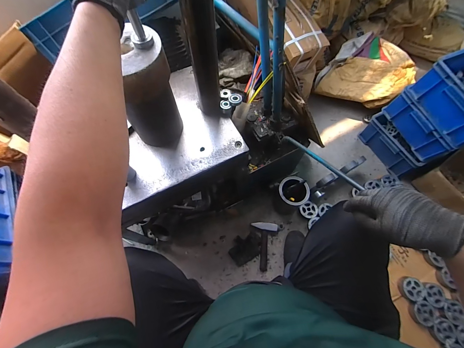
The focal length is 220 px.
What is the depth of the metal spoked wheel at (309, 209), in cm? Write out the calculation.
Endpoints: (298, 210), (318, 210)
Real size ≈ 8.7 cm
Size in the image = 318 − 298 = 20 px
Distance = focal length × real size / size in the image = 220 × 8.7 / 20 = 95.7 cm
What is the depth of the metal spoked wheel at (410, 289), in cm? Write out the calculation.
Endpoints: (399, 290), (425, 290)
Real size ≈ 9.4 cm
Size in the image = 425 − 399 = 26 px
Distance = focal length × real size / size in the image = 220 × 9.4 / 26 = 79.5 cm
